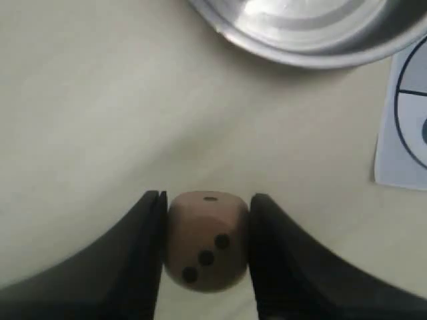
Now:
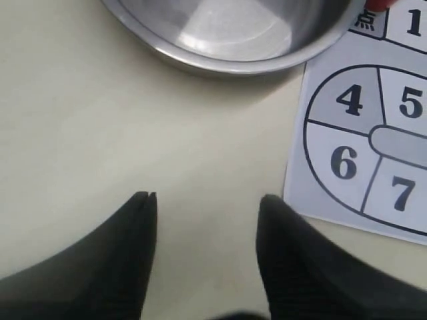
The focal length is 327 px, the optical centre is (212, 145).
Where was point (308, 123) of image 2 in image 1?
[399, 93]
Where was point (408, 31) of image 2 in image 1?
out of view
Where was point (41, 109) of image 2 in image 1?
[140, 105]
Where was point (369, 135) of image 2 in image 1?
out of view
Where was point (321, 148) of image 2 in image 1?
[412, 116]
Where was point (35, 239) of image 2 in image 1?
hidden
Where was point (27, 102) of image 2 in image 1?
[127, 100]
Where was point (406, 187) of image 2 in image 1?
out of view
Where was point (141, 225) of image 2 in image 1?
on the gripper
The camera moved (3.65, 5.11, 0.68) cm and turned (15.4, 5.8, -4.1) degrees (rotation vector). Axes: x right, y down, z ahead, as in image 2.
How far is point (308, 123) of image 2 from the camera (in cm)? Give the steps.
In image 1: (399, 93)
Lens distortion: small
With the camera's turn undone = (399, 93) rotated by (-15.4, -5.8, 4.1) degrees = (357, 194)
Parallax in y = 194 - 123 = 71 px
Pixels from centre = 194 - 145 = 49 px
Depth = (focal length * move down - pixels from centre * move ahead) / parallax = (327 * 5.11 - 49 * 0.68) / 71 = (1670.97 - 33.32) / 71 = 1637.65 / 71 = 23.1 cm
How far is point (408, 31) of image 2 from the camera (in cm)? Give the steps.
In image 1: out of view, so can't triangulate
Estimated depth: about 25.6 cm
